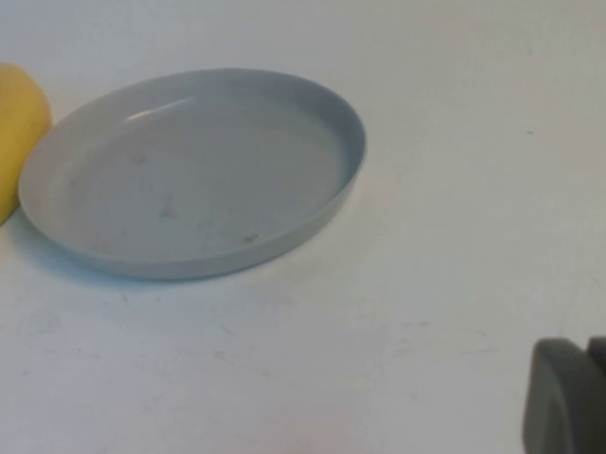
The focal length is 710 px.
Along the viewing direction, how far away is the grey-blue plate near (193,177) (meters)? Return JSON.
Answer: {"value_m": 0.416}
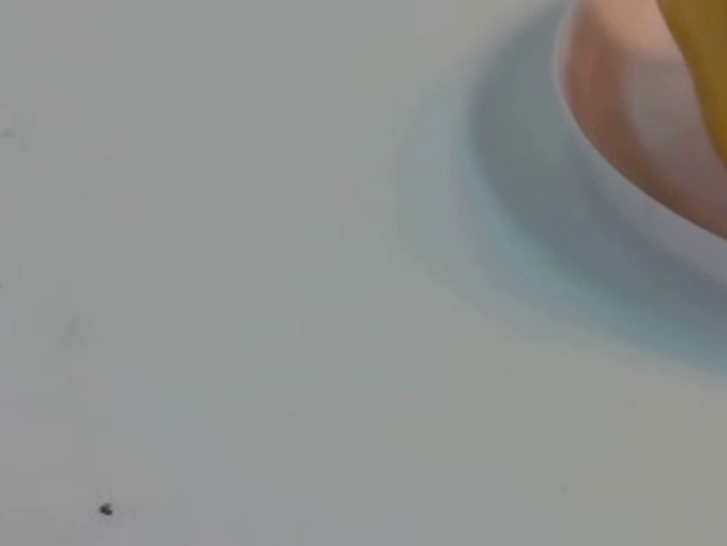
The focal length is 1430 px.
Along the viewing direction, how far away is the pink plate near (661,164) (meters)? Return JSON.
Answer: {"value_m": 0.369}
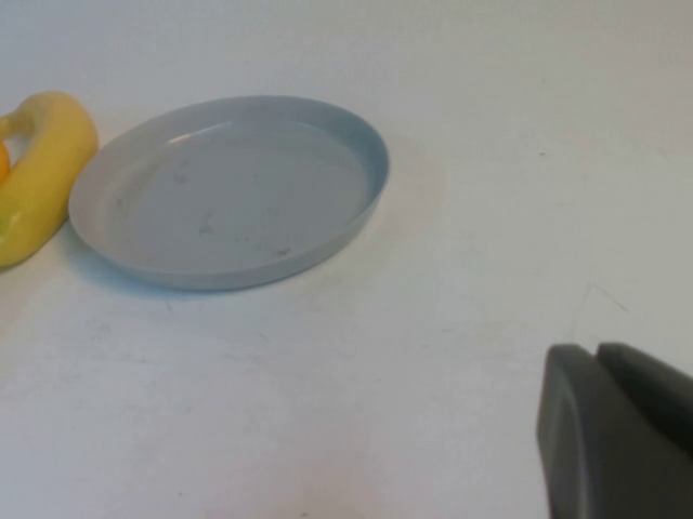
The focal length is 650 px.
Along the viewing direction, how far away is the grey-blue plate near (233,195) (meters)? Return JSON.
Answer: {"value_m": 0.412}
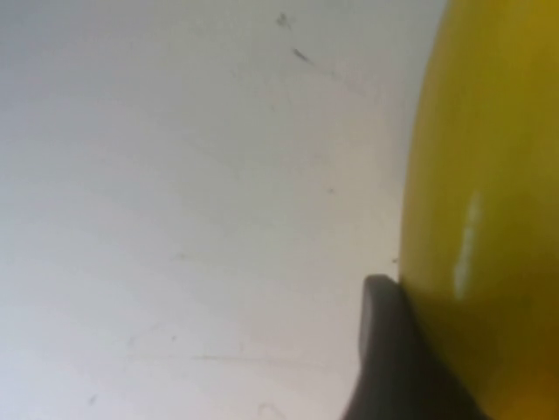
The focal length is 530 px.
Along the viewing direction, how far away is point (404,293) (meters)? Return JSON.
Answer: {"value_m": 0.110}
